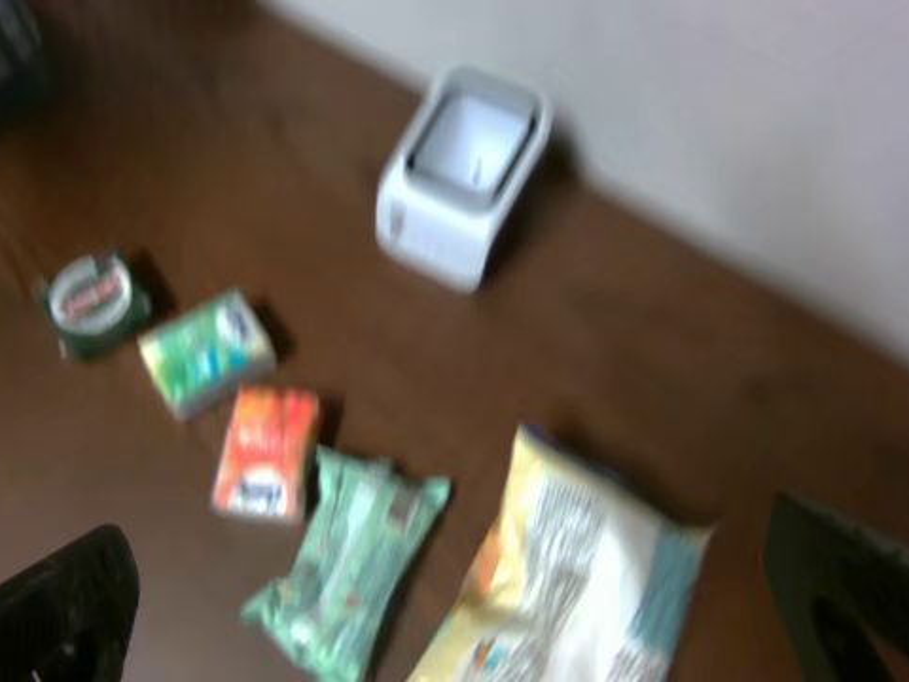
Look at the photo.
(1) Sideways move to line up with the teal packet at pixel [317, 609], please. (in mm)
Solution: It's 62 mm to the left.
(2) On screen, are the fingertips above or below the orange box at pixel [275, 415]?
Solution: The fingertips appear below the orange box at pixel [275, 415] in the image.
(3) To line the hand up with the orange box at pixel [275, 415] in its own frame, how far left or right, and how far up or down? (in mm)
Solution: The sideways and vertical offset from the gripper's axis to the orange box at pixel [275, 415] is 96 mm to the left and 126 mm down.
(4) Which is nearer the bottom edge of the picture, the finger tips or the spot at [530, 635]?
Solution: The spot at [530, 635] is nearer the bottom of the picture than the finger tips.
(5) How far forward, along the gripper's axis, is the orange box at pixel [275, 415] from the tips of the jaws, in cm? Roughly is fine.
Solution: Around 25 cm forward.
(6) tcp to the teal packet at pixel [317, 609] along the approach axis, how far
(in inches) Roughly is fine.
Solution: The teal packet at pixel [317, 609] is 6 in ahead.
